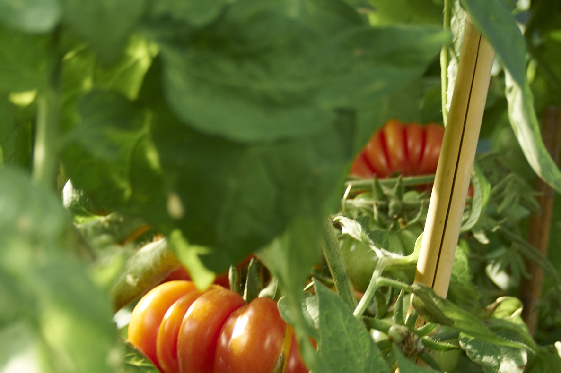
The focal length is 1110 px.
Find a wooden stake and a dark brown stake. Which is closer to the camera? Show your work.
Wooden stake: pixel (444, 226), depth ~ 55.8 cm
Dark brown stake: pixel (541, 218), depth ~ 81.8 cm
Comparison: 55.8 < 81.8
Closer to the camera: wooden stake
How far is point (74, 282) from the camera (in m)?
0.322
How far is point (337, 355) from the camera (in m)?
0.473
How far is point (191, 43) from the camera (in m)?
0.371
